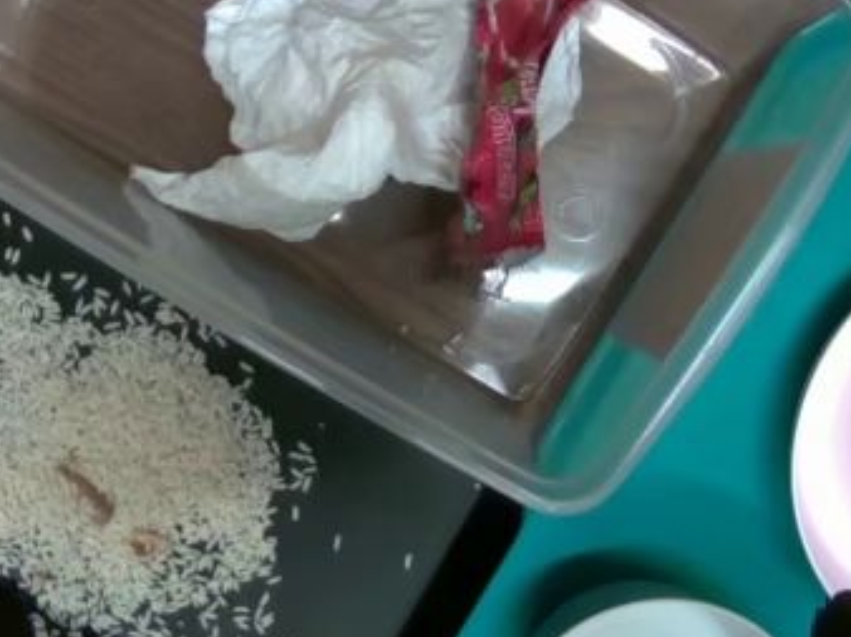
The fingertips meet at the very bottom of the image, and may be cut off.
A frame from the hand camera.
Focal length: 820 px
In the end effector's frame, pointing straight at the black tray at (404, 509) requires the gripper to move down.
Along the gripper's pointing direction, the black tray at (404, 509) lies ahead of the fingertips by 8.1in.
